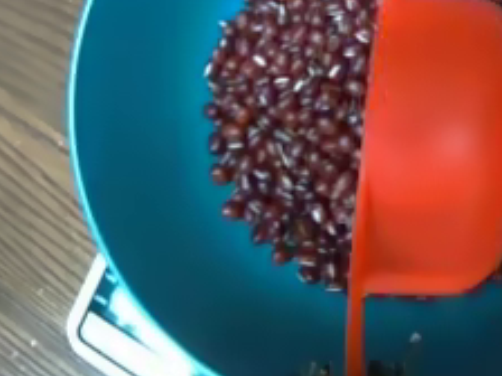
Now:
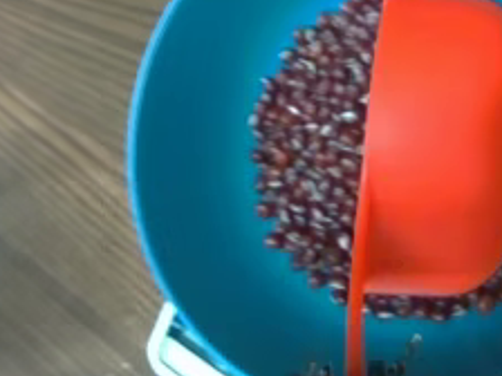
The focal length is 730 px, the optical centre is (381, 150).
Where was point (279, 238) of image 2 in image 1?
[238, 207]
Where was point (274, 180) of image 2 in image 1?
[234, 140]
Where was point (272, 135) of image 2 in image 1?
[231, 88]
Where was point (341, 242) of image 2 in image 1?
[314, 215]
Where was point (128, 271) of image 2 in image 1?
[37, 235]
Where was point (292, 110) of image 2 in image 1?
[257, 61]
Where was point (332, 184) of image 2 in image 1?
[306, 148]
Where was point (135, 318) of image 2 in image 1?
[46, 289]
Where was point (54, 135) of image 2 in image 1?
out of view
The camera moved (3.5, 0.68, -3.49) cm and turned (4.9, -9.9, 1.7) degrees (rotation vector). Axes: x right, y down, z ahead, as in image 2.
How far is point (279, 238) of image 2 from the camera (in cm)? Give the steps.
In image 1: (238, 207)
Lens distortion: small
With the camera's turn undone = (238, 207) rotated by (-4.9, 9.9, -1.7) degrees = (368, 271)
Disparity in x = 368 - 279 = 89 px
Pixels from centre = 368 - 381 = -13 px
Depth = (focal length * move right - pixels from centre * move ahead) / disparity = (730 * 3.5 - (-13) * (-3.49)) / 89 = (2555 - 45.37) / 89 = 2509.63 / 89 = 28.2 cm
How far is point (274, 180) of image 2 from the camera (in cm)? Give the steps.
In image 1: (234, 140)
Lens distortion: small
With the camera's turn undone = (234, 140) rotated by (-4.9, 9.9, -1.7) degrees = (363, 205)
Disparity in x = 363 - 274 = 89 px
Pixels from centre = 363 - 381 = -18 px
Depth = (focal length * move right - pixels from centre * move ahead) / disparity = (730 * 3.5 - (-18) * (-3.49)) / 89 = (2555 - 62.82) / 89 = 2492.18 / 89 = 28.0 cm
